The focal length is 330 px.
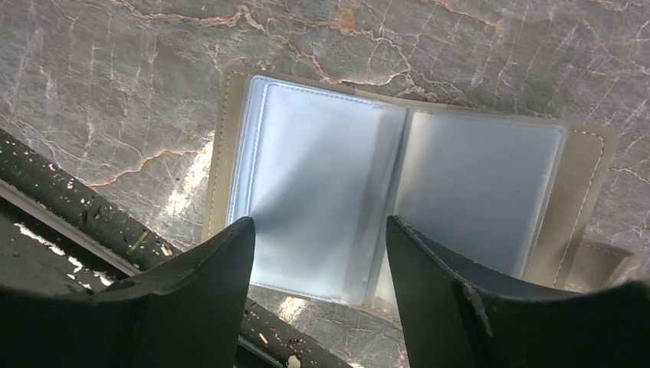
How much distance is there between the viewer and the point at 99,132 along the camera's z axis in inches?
6.13

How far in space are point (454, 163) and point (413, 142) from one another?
0.02 m

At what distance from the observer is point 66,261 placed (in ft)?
0.54

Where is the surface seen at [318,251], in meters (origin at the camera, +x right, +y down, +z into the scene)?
(-0.002, 0.031, 0.154)

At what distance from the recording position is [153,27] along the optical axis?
14.8cm

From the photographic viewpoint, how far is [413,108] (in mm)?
142

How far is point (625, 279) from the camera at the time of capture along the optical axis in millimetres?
163

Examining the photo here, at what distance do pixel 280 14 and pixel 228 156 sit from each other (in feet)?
0.22

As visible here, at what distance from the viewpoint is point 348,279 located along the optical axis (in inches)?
6.15

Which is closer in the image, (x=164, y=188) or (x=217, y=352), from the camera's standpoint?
(x=217, y=352)

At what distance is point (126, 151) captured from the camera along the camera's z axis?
0.16m

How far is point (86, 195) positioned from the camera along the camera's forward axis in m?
0.17

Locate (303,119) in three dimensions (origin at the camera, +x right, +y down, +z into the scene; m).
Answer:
(-0.008, -0.028, 0.143)

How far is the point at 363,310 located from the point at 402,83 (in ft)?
0.36

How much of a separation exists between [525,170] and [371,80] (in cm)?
7.4

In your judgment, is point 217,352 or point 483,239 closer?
point 217,352

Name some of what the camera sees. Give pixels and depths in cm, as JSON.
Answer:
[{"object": "credit cards", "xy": [483, 192], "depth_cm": 13.0}, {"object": "card holder", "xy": [585, 192], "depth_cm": 15.7}]
